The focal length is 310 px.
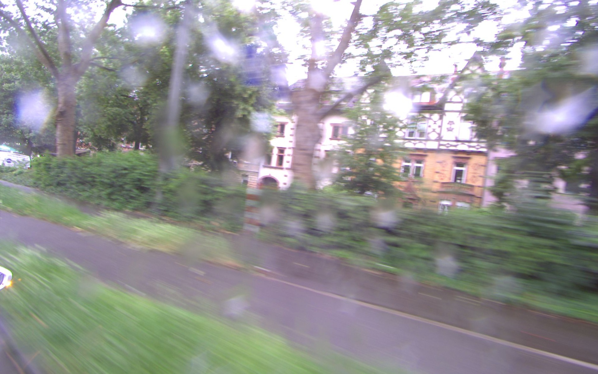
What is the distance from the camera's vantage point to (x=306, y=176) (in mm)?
7547

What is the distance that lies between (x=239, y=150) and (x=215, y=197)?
18.3m

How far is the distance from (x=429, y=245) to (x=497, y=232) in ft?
3.66

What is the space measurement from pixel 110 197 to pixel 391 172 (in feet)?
44.5

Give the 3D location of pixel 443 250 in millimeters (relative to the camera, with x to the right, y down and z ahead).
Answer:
(2570, 946, 5494)

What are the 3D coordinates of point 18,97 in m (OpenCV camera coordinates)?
(-32.51, -10.88, 35.46)

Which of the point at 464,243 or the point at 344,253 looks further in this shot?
the point at 344,253

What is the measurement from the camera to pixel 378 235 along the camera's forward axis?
6.29 m

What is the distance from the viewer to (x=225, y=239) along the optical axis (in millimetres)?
7402

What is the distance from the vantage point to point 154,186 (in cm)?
994

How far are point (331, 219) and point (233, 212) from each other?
3128 millimetres

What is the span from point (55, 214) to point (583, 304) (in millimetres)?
10578

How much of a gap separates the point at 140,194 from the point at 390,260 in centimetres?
860

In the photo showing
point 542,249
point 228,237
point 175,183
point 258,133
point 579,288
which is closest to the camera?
point 542,249

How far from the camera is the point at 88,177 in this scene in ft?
39.3

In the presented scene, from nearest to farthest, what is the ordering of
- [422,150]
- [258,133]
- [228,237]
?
[228,237], [258,133], [422,150]

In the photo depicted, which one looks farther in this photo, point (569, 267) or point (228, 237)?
point (228, 237)

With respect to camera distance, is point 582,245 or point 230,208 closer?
point 582,245

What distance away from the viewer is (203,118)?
22.3m

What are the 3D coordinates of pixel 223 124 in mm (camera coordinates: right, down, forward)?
(-5318, -4685, 21266)

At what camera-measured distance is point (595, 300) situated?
4.56 m

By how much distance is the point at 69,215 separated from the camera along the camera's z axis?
24.9 ft

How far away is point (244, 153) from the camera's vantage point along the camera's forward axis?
26.5 metres
